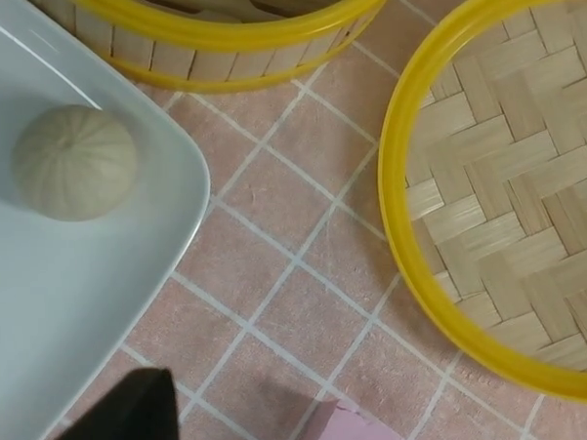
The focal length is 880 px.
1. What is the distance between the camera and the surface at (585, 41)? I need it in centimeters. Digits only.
46.4
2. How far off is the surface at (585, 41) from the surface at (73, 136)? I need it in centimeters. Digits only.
26.8
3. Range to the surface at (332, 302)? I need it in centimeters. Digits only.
44.0
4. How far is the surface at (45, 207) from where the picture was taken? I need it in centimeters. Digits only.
39.9
